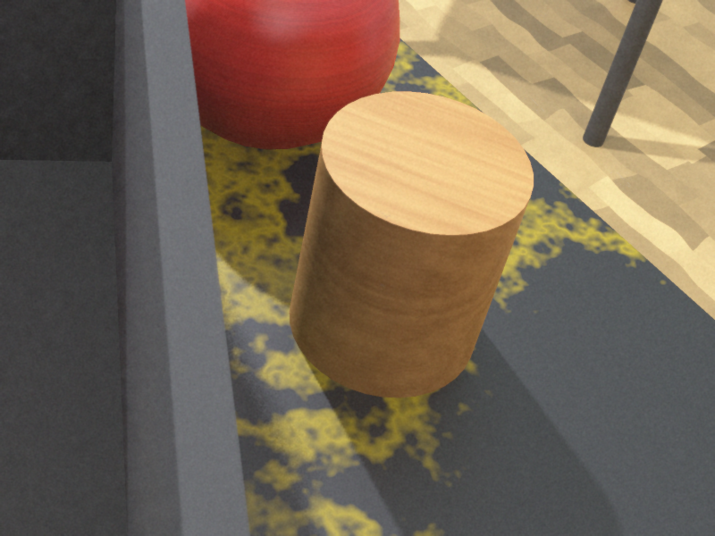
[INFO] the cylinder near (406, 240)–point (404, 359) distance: 41 millimetres
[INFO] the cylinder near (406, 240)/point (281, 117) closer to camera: the cylinder near (406, 240)
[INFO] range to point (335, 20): 320 millimetres
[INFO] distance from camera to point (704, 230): 1428 millimetres
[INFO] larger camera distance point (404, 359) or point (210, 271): point (404, 359)
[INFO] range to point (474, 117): 295 millimetres
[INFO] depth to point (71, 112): 330 millimetres
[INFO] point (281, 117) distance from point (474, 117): 61 millimetres
